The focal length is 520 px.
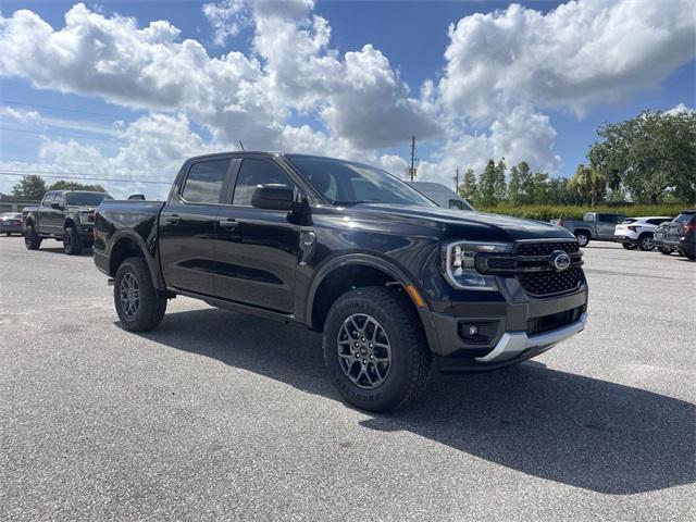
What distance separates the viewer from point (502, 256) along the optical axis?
3.26m

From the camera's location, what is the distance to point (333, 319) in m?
3.74

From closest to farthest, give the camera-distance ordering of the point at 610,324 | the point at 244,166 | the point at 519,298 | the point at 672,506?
the point at 672,506
the point at 519,298
the point at 244,166
the point at 610,324

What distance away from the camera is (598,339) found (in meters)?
5.73

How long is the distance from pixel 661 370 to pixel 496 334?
247 cm

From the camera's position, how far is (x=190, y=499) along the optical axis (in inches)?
98.2

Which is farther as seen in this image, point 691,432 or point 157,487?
point 691,432

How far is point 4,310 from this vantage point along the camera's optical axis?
6914 mm

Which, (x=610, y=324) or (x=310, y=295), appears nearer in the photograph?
(x=310, y=295)

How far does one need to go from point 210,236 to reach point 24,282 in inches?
260

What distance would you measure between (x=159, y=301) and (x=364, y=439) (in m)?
3.30

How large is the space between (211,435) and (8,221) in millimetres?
27627

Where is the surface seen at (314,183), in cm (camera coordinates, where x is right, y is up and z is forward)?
(-27, 64, 427)

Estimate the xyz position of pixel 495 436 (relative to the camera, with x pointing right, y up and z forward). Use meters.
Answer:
(0.93, -1.11, 3.29)

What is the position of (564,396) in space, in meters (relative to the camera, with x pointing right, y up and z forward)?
(1.67, -1.04, 4.02)

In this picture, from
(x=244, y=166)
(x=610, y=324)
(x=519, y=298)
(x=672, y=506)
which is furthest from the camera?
(x=610, y=324)

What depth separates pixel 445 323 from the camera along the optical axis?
320 centimetres

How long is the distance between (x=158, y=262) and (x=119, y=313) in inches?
38.2

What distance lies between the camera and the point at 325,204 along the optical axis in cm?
403

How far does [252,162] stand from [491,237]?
242 cm

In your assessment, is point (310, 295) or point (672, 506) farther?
point (310, 295)

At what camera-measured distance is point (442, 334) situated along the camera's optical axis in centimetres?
321

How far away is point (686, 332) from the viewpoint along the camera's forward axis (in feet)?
20.2
